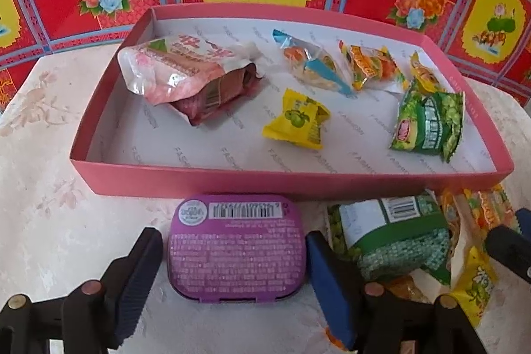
**Which of the green pea pack at 427,122 or the yellow candy at 297,120 would a right-to-left scan of the image pass over second?**
the yellow candy

**As a shutter curtain closes across the frame starting from the right, which is hidden last, the blue-edged pack at 310,65 or the green pea pack at 427,122?**
the blue-edged pack

